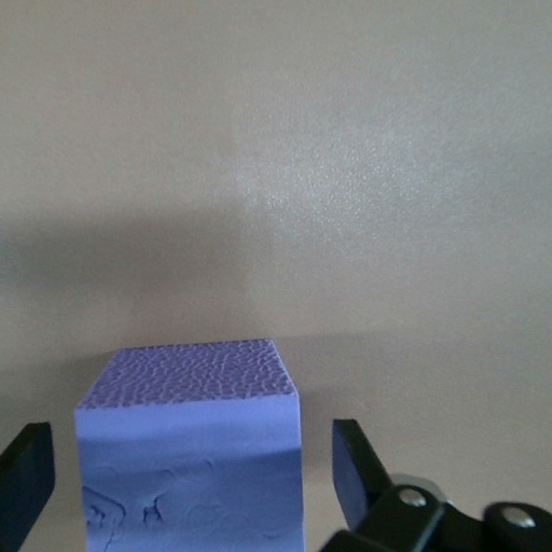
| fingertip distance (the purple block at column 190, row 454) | 3.3 cm |
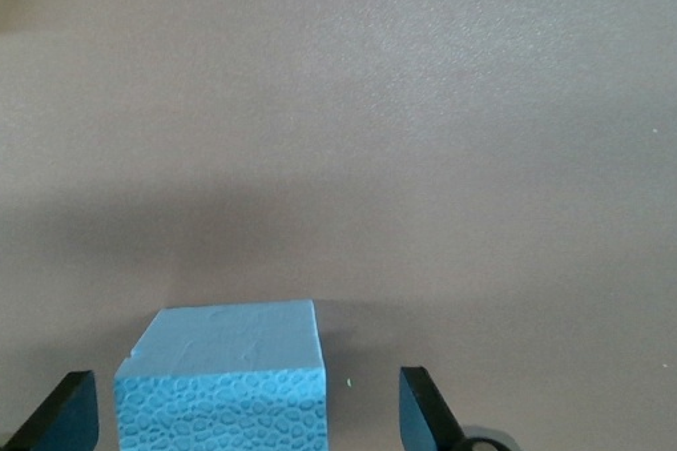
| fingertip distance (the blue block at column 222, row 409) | 2.6 cm |
